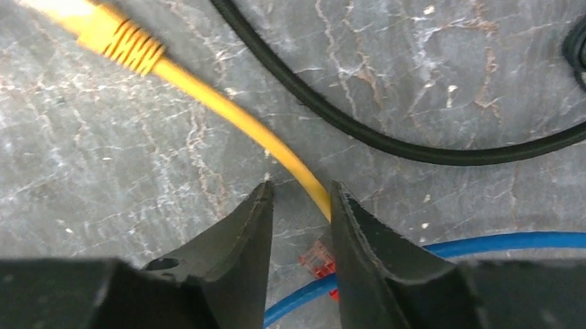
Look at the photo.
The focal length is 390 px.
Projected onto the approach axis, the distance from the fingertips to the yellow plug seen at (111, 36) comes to 2.1 centimeters.
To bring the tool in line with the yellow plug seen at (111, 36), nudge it left.
